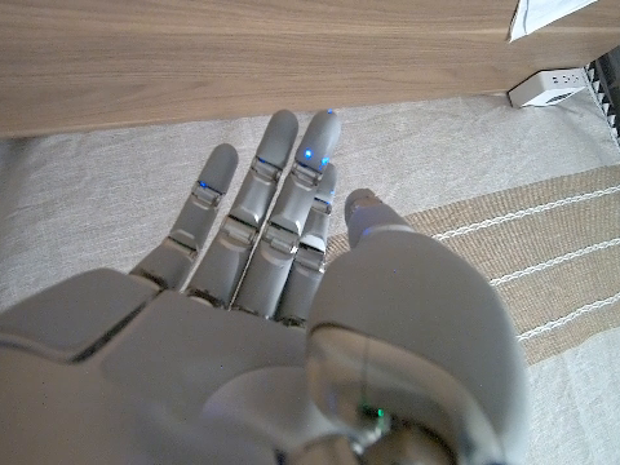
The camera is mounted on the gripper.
How much farther from the viewer is point x=565, y=345 than point x=39, y=144 (inches)? Answer: That's about 8.2 inches.
How much farther from the viewer is point x=547, y=401 than point x=244, y=103 (inches)? Answer: That's about 3.5 inches.
How much farther from the viewer is point x=320, y=102 than point x=45, y=163 (inches)? Answer: That's about 5.8 inches.
